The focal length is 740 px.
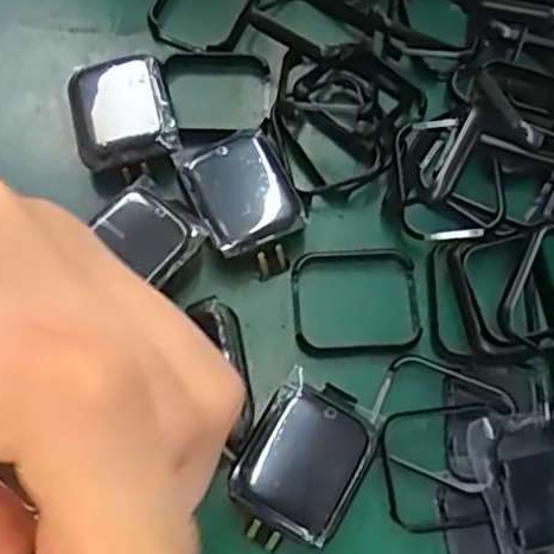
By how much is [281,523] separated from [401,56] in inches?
7.03

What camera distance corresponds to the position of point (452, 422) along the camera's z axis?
25.1 centimetres

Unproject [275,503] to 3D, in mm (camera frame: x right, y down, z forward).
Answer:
(0, 69, 230)

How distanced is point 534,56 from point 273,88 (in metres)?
0.102

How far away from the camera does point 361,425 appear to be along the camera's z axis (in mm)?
237

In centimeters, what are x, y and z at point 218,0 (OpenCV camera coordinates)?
(-2.5, -12.0, 31.9)

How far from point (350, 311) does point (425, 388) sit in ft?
0.119

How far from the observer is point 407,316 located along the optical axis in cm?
26.2

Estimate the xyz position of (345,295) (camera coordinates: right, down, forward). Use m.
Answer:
(0.024, 0.007, 0.265)

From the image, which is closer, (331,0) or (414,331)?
(414,331)

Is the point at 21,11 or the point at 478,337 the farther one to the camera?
the point at 21,11

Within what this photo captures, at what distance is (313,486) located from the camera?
0.230 meters

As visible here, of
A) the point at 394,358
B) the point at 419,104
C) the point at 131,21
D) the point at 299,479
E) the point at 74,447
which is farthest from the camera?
the point at 131,21

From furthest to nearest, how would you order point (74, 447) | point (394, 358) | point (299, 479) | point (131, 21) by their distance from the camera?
point (131, 21), point (394, 358), point (299, 479), point (74, 447)

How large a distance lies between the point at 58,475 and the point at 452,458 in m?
0.185

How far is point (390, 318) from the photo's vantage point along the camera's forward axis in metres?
0.261

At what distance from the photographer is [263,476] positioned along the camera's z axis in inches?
9.10

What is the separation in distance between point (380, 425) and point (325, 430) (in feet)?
0.061

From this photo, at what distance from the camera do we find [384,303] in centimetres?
26.4

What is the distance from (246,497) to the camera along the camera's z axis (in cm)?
23.1

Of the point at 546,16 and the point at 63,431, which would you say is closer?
the point at 63,431

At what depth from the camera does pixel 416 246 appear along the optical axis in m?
0.272

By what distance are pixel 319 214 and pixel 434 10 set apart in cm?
10.2
